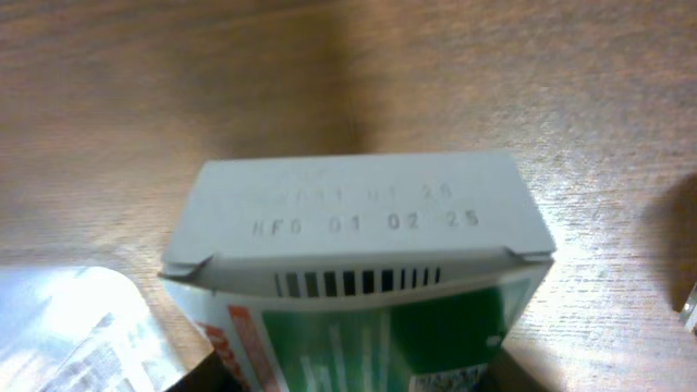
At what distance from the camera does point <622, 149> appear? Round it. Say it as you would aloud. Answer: Eleven centimetres.
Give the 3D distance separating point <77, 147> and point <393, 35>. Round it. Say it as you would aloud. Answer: Thirteen centimetres.
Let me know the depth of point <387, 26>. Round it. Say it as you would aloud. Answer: Ten centimetres.
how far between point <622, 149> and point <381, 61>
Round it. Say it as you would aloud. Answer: Eight centimetres.
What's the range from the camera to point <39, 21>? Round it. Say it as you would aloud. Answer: Twelve centimetres.
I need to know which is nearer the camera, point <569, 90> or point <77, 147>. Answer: Point <569, 90>.
